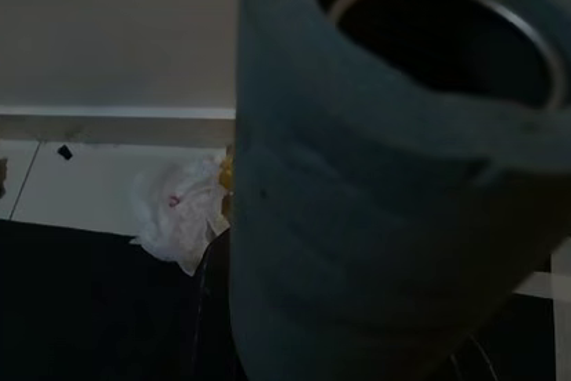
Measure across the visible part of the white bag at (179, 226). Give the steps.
Physical size ≈ 12.4 cm
Opposite edges: (179, 166), (179, 265)
Apparent size = 265 - 166 = 99 px
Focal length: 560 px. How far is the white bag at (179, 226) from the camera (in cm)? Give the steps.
Depth = focal length * physical size / apparent size = 560 * 12.4 / 99 = 70.1 cm
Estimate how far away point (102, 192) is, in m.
0.78
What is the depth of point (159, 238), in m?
0.68
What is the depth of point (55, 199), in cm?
80.1
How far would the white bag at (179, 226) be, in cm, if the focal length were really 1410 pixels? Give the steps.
Depth = focal length * physical size / apparent size = 1410 * 12.4 / 99 = 176.6 cm
